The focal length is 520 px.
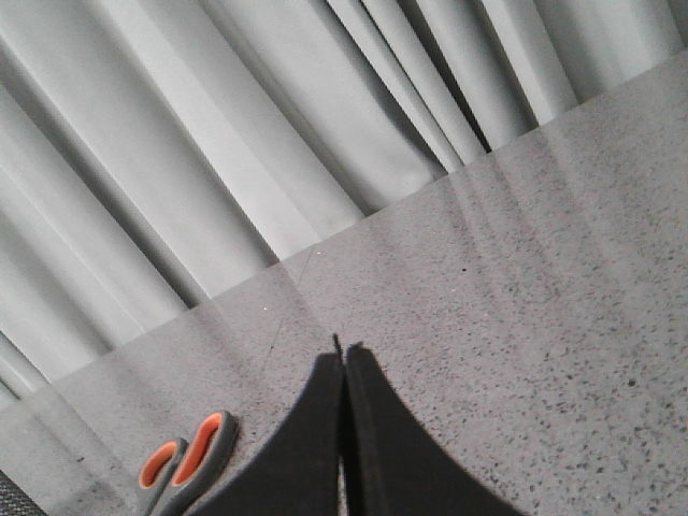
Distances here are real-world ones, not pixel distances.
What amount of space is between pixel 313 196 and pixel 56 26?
357 mm

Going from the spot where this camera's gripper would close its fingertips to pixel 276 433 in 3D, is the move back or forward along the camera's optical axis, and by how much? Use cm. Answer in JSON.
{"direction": "back", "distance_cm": 3.7}

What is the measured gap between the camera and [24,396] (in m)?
0.844

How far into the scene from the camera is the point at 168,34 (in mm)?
594

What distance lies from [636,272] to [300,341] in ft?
0.850

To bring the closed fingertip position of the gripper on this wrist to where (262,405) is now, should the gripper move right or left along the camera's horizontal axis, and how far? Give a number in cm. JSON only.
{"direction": "left", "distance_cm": 6.2}

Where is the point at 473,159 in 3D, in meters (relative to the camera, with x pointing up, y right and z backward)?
(0.104, 0.150, -0.630)

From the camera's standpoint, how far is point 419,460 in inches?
2.84

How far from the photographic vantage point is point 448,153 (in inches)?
25.01

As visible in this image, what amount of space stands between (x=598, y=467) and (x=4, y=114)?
735 millimetres

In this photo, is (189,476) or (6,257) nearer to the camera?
(189,476)

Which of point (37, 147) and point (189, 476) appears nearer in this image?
point (189, 476)

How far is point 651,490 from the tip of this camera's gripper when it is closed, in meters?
0.124

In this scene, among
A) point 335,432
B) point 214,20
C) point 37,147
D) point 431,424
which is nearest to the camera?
point 335,432

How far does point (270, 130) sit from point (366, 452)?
59.5 centimetres

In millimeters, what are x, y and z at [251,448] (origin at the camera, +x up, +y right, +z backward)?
(-130, -62, -340)

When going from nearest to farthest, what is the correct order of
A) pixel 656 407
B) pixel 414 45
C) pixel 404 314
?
pixel 656 407 < pixel 404 314 < pixel 414 45

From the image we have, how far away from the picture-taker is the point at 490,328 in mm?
303

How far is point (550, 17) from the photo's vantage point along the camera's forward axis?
57.9 cm

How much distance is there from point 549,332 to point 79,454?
44.7cm

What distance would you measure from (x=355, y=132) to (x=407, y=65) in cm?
11.1

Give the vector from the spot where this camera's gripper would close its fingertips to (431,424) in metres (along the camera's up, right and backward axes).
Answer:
(-0.056, 0.041, -0.144)

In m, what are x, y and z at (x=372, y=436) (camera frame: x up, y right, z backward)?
(-0.028, 0.004, -0.079)

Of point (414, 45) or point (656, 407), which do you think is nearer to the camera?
point (656, 407)

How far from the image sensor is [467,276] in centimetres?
37.4

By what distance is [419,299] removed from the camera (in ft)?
1.261

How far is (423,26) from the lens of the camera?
0.594 metres
